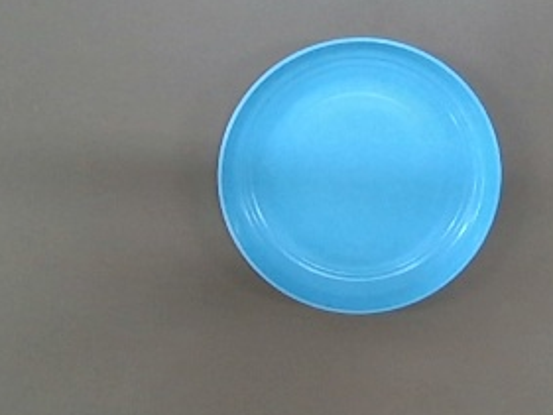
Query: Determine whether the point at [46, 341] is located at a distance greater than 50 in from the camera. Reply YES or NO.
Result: NO.
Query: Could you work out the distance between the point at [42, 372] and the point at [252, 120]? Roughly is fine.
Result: approx 26 cm
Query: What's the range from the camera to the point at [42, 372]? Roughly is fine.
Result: 61 cm, roughly.
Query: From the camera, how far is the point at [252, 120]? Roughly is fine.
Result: Around 53 cm.
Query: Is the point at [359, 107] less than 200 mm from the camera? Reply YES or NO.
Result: NO.
